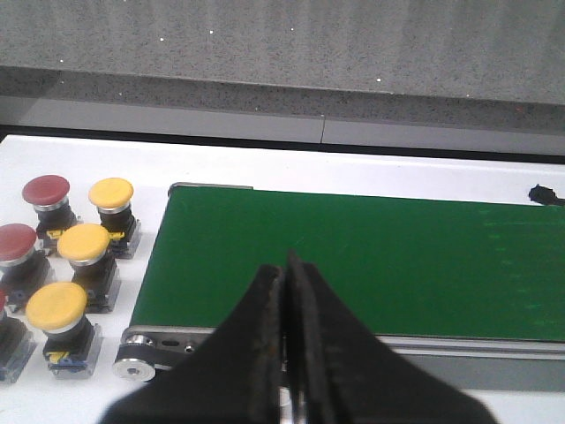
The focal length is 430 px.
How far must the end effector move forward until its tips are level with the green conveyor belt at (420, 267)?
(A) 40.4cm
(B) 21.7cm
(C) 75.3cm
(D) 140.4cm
B
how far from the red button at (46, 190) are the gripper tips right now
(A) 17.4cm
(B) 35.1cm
B
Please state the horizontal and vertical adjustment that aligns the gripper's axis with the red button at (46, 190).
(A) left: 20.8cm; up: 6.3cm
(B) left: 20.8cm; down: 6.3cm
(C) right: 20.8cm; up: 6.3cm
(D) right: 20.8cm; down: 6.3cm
B
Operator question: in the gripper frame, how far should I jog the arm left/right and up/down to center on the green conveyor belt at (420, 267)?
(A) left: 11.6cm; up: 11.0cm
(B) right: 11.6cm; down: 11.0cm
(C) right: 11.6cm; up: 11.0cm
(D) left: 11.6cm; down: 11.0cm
B
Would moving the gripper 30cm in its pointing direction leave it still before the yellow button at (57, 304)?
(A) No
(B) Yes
A
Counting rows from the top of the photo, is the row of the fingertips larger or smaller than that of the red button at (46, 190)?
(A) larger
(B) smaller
A
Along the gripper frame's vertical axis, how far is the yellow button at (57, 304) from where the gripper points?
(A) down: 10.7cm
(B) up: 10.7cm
A
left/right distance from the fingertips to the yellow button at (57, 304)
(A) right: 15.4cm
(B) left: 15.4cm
B
